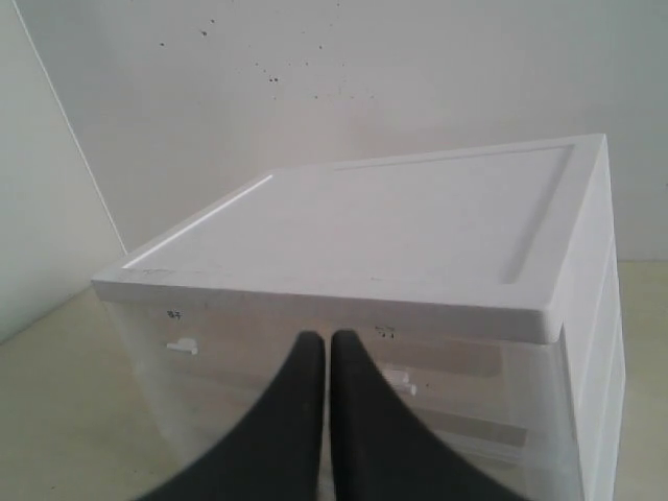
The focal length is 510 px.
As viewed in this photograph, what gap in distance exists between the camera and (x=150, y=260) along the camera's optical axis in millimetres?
425

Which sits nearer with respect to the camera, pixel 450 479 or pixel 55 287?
pixel 450 479

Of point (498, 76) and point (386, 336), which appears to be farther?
point (498, 76)

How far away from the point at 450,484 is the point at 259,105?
784mm

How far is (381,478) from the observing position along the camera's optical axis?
63 mm

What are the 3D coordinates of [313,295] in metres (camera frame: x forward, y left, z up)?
(0.289, 0.011, -0.038)

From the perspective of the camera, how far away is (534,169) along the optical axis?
38.4 cm

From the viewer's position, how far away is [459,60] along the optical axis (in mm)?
641

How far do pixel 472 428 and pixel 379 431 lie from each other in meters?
0.239

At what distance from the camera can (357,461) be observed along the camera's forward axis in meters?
0.068

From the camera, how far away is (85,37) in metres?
0.903

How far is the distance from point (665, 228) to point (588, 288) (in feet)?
1.300

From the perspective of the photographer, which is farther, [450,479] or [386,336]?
[386,336]

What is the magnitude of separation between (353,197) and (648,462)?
12.17 inches

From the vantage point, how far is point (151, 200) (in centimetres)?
101.6

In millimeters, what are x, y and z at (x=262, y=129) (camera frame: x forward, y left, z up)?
(821, 112, 157)

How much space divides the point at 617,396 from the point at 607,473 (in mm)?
87

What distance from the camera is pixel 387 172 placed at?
1.563 feet

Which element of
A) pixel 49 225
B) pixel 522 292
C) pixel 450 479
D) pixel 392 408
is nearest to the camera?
pixel 450 479

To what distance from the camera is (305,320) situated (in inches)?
12.06

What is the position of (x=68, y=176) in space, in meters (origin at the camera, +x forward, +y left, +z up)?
(1.027, 0.522, 0.102)

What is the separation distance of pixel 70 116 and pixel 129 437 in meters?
0.693

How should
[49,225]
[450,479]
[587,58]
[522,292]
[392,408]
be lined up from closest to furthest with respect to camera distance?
[450,479]
[392,408]
[522,292]
[587,58]
[49,225]
